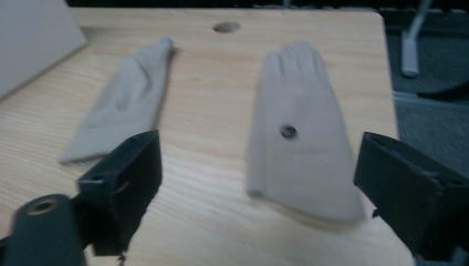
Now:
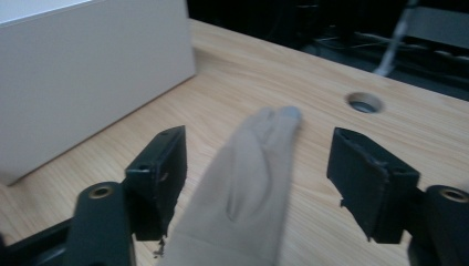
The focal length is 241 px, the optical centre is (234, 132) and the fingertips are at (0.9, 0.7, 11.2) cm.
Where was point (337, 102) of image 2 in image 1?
[206, 32]
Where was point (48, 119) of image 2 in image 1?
out of view
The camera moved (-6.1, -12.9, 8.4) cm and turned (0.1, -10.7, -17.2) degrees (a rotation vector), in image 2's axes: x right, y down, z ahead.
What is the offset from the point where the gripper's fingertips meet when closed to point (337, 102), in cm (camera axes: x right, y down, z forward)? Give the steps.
In image 1: (206, 32)
Lens distortion: small
Without the rotation = (206, 32) rotated by (-0.1, 10.7, 17.2) degrees = (281, 35)
Shift in y = 35 - 102 = -67 px
Pixels from centre = 35 - 132 = -97 px
Depth = (focal length · move down - pixels from centre · move ahead) / shift = (241 · (-12.9) - (-97) · 8.4) / (-67) = (-3108.9 - (-814.8)) / (-67) = -2294.1 / (-67) = 34.2 cm
Right of the camera = (x - centre x) · depth / focal length = (337 - 234) · 34.2 / 241 = 14.6 cm
Down from the camera = (y - centre y) · depth / focal length = (102 - 132) · 34.2 / 241 = -4.3 cm
Offset = (right, down, depth) - fingertips = (14.6, -4.3, 34.2) - (0.9, 0.7, 11.2) = (13.7, -5.0, 23.0) cm
Between the fingers? no
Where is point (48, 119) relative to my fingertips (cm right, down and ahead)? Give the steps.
In image 1: out of view, so can't triangulate
Depth by eye ≈ 25.4 cm
Right of the camera ≈ -19.8 cm
Down from the camera ≈ -1.4 cm
Offset = (right, down, depth) - fingertips = (-19.8, -1.4, 25.4) - (0.9, 0.7, 11.2) = (-20.7, -2.1, 14.2) cm
Between the fingers? no
